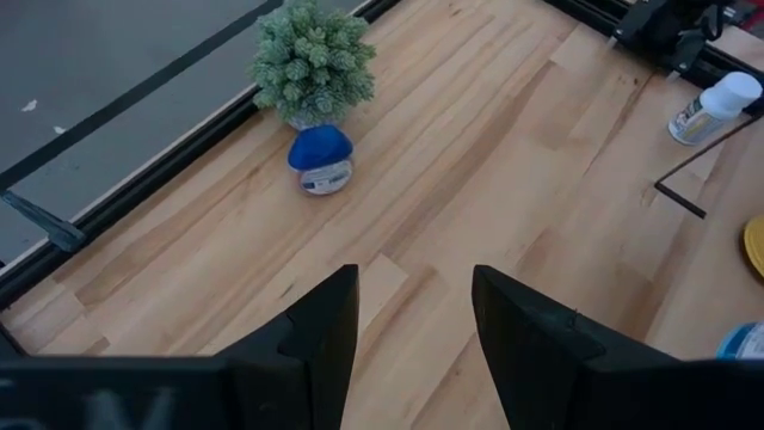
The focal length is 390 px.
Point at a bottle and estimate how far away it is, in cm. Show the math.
Location: (720, 103)
Opposite edges: (703, 92), (725, 122)
Apparent size = √((725 - 703)² + (122 - 92)²) = 37 px
Actual size ≈ 4.8 cm
Distance from the camera = focal length × actual size / apparent size = 390 × 4.8 / 37 = 50.6 cm
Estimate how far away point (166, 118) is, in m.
1.516
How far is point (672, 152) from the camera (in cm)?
54.6
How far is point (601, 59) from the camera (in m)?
0.614
